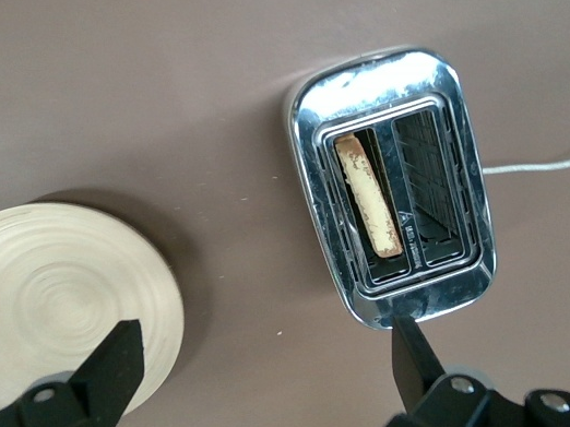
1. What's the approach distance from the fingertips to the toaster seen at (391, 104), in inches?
7.8 inches
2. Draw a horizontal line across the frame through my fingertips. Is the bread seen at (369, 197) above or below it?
above
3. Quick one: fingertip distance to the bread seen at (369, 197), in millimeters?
218 millimeters
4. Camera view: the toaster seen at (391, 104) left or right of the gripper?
right
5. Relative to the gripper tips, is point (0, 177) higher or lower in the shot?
higher
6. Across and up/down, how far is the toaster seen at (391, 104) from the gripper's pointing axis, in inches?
right by 3.6 inches and up by 3.6 inches
